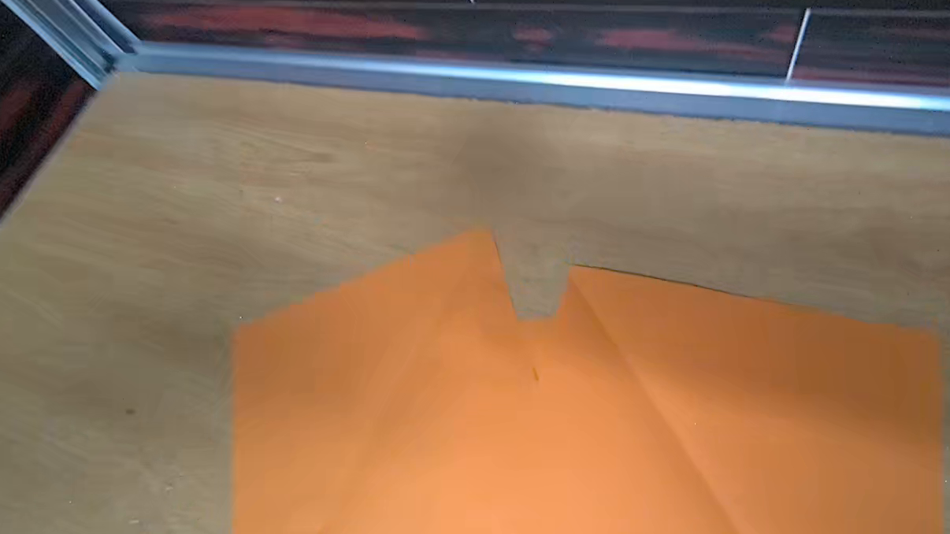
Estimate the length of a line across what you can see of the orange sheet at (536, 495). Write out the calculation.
True span ≈ 35.8 cm
Opposite edges: (235, 493), (940, 498)
Span in pixels = sqrt((940 - 235)^2 + (498 - 493)^2) = 705 px
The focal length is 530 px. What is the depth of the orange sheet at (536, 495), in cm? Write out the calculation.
Distance = focal length * true span / span in pixels = 530 * 35.8 / 705 = 26.9 cm
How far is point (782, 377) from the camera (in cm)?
26.8
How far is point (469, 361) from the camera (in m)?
0.312
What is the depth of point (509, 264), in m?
0.335
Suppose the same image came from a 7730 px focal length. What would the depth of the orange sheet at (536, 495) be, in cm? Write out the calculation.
Distance = focal length * true span / span in pixels = 7730 * 35.8 / 705 = 392.5 cm
